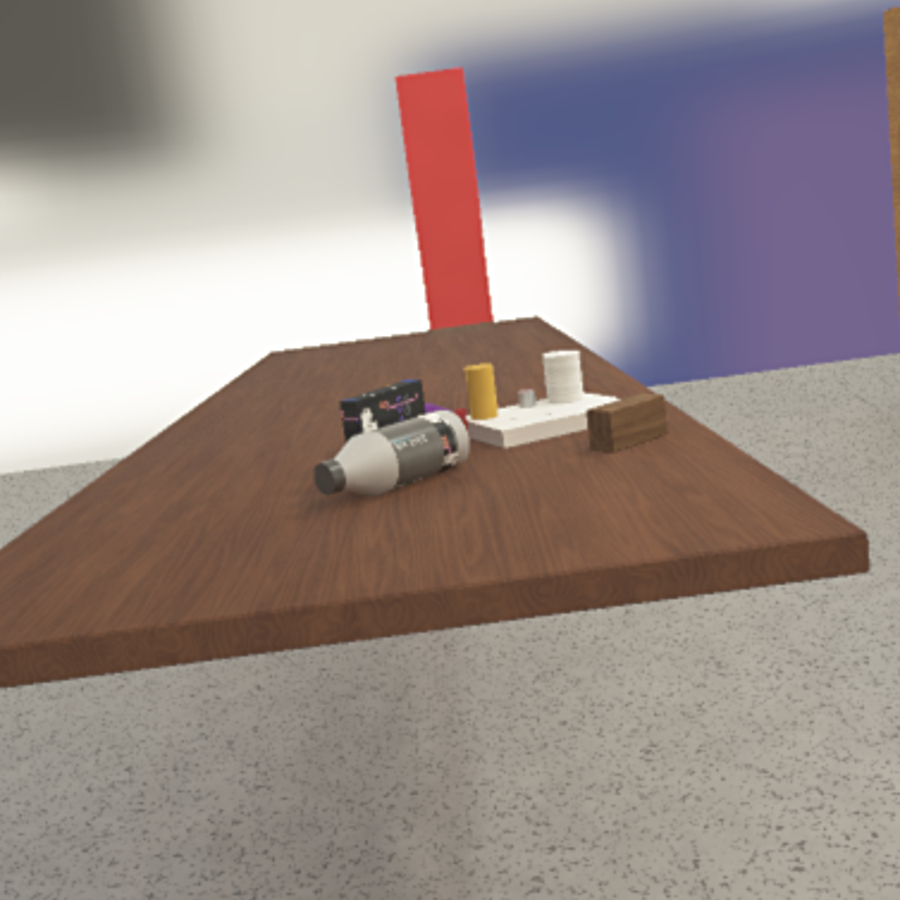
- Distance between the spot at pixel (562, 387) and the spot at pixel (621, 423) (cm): 19.1
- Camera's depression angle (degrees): 12
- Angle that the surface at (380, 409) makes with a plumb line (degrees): 1
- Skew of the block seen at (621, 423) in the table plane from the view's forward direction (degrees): 52
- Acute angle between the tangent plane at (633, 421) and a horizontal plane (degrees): 90
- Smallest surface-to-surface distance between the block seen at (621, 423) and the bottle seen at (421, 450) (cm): 11.9
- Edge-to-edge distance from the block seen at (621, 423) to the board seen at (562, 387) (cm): 7.3
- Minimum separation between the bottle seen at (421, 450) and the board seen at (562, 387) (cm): 8.2
